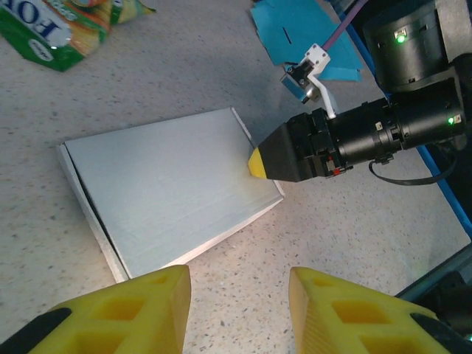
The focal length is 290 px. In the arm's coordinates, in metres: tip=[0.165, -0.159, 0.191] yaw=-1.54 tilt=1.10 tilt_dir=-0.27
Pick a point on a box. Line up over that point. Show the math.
Box: at (169, 184)
Spot straight below the gripper: (123, 320)
Offset right in the image ~ 0.013 m
Offset up in the image ~ 0.114 m
Image right, in the arm's axes = (cos(yaw), sin(yaw)) = (cos(-1.54), sin(-1.54)) = (0.031, -1.000)
Image up, in the arm's axes = (-sin(yaw), cos(yaw)) = (1.000, 0.031)
Move = offset right * image right + offset up * image up = 0.013 * (0.031, -1.000) + 0.114 * (1.000, 0.031) = (0.114, -0.009) m
New position = tip + move = (0.165, -0.159) + (0.114, -0.009) = (0.279, -0.168) m
Distance to move = sqrt(0.114**2 + (-0.009)**2) = 0.114 m
Lined up before the move (within 0.02 m)? 0.114 >= 0.02, so no
